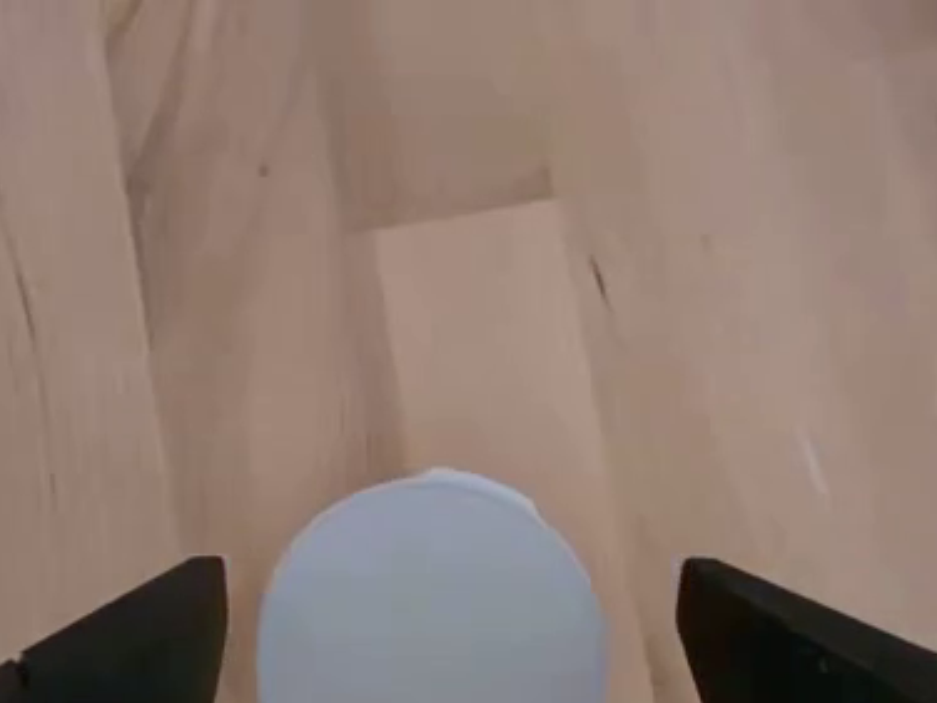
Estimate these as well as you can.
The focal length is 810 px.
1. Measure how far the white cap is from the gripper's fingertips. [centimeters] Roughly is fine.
~1 centimeter
